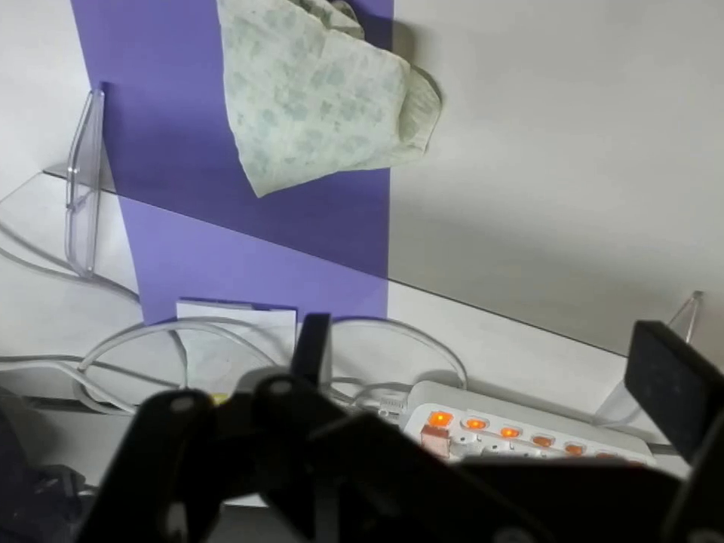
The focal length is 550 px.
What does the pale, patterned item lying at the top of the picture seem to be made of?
It seems to be made of fabric.
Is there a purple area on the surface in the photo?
Yes, there is.
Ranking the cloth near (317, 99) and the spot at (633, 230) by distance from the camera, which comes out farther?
The spot at (633, 230).
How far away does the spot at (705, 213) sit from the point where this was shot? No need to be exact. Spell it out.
Twenty-one inches.
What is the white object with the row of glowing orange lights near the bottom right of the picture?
It is a power strip with lit switches.
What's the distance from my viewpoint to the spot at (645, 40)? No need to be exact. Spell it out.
Eighteen inches.
